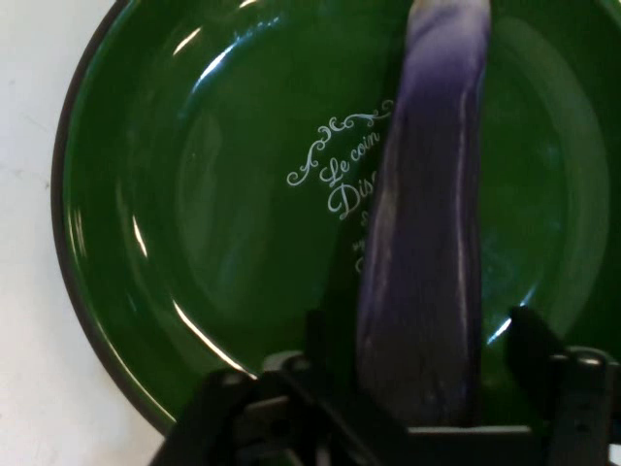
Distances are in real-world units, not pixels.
pixel [506, 267] distance from pixel [14, 159] - 20cm
pixel [506, 267] range from camera - 22cm
pixel [248, 63] camera distance - 24cm
pixel [14, 159] range from camera - 24cm
pixel [7, 69] observed depth - 25cm
pixel [72, 416] distance from viewpoint - 22cm
